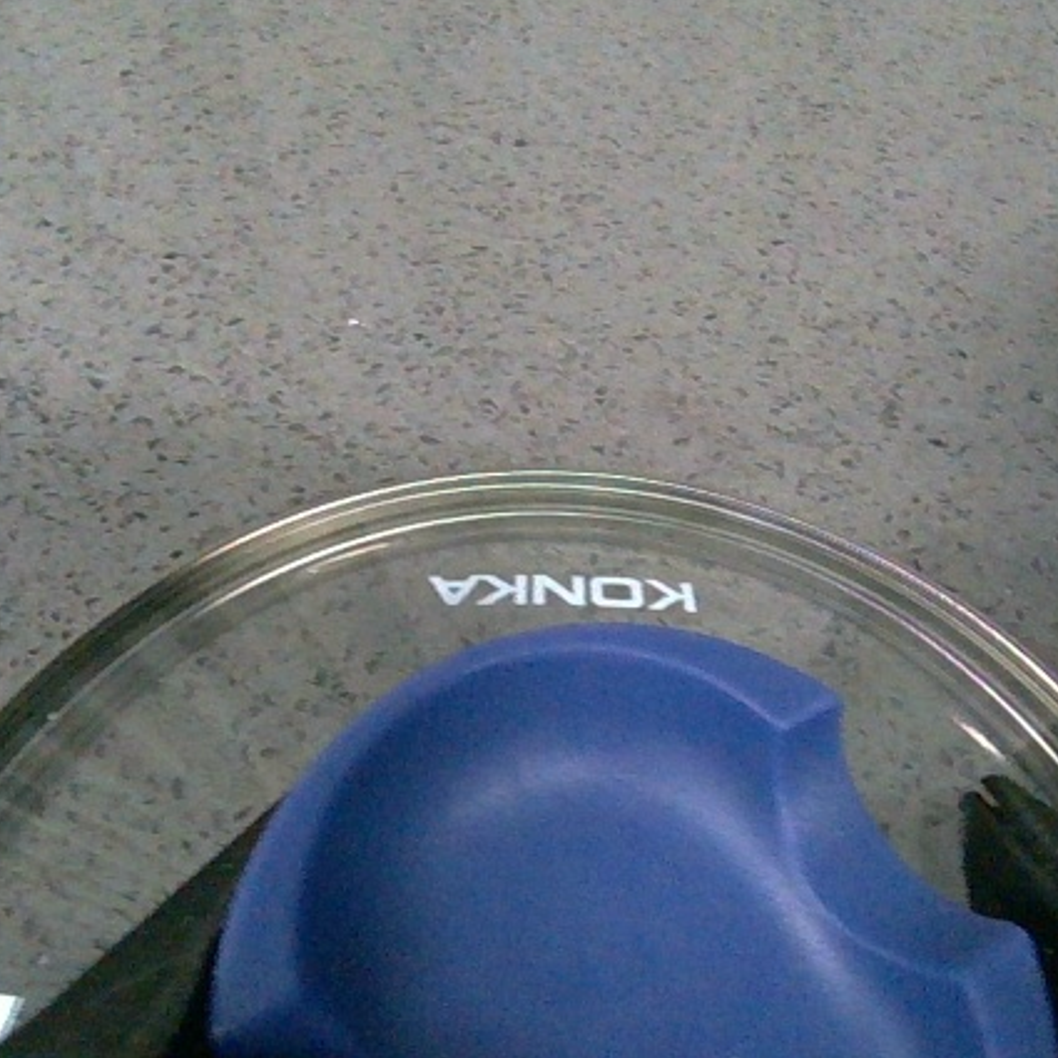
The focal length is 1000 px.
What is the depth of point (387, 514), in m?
0.151
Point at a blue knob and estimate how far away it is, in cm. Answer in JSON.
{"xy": [583, 917], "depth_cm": 7.9}
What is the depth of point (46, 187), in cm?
20.4
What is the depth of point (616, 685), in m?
0.084
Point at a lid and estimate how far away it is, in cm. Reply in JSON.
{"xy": [195, 705], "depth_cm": 13.5}
